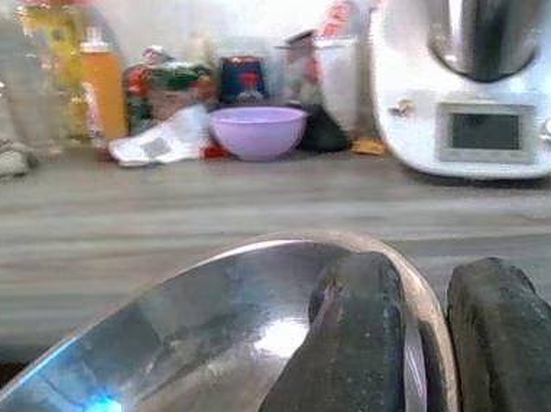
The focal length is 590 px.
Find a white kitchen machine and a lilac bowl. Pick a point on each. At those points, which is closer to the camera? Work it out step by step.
White kitchen machine: pixel (483, 51), depth ≈ 72.3 cm
Lilac bowl: pixel (258, 130), depth ≈ 79.7 cm
Depths: 72.3 < 79.7
Closer to the camera: white kitchen machine
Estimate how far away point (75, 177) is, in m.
0.738
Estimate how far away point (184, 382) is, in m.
0.193
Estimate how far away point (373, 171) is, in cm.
78.6
